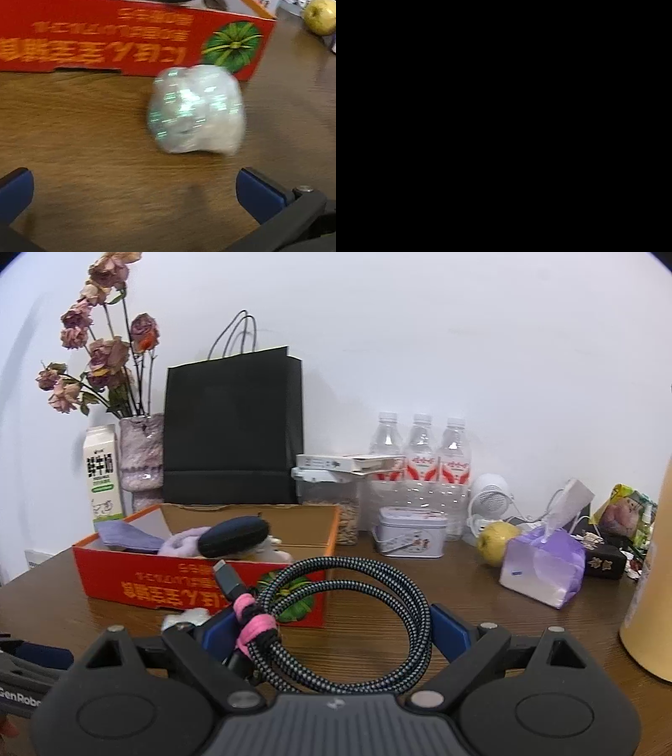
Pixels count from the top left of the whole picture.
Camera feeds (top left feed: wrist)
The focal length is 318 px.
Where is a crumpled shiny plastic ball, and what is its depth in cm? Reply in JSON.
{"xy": [197, 114], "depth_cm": 17.6}
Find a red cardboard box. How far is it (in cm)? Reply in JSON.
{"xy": [51, 46], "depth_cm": 23.8}
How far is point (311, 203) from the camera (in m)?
0.082
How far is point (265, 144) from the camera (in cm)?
23.2
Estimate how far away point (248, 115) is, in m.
0.259
